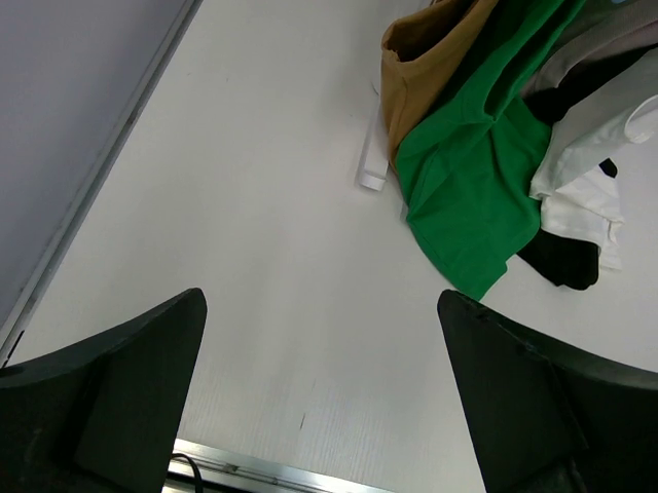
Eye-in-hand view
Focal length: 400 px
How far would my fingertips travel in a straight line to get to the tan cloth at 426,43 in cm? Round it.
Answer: 32 centimeters
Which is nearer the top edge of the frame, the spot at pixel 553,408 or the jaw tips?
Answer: the jaw tips
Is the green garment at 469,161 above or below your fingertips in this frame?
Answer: above
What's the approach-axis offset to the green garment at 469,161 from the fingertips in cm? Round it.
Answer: 31 centimeters
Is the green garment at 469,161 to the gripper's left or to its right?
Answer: right
